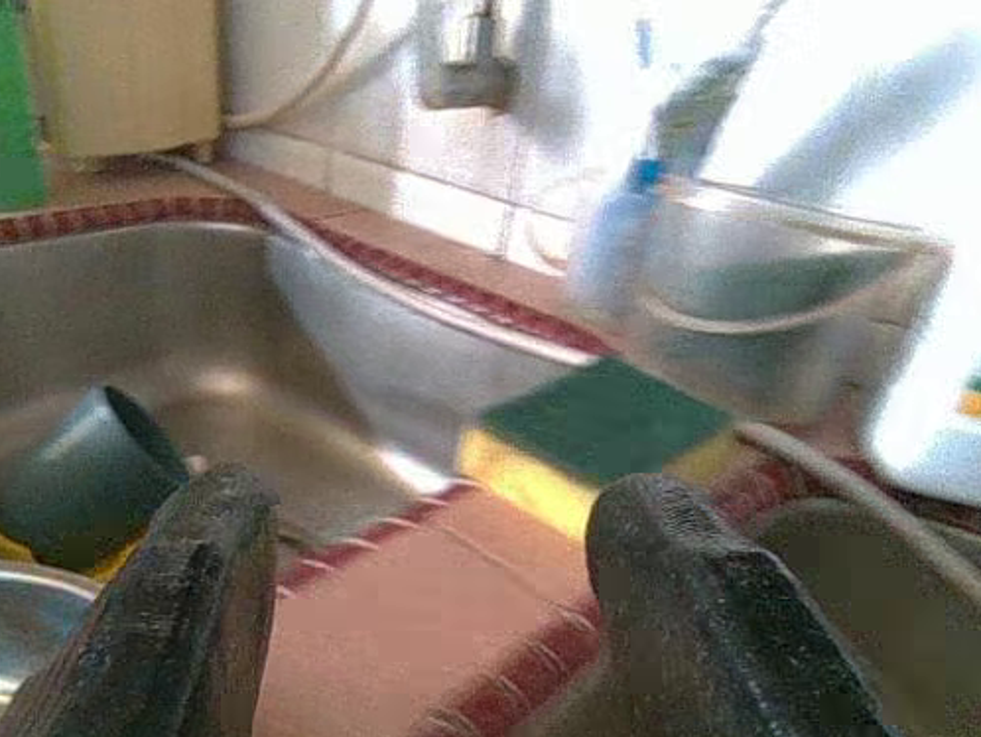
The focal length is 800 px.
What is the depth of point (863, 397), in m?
0.351
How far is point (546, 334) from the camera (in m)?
0.447
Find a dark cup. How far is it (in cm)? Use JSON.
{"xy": [77, 497], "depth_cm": 41.4}
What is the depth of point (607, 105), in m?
0.465
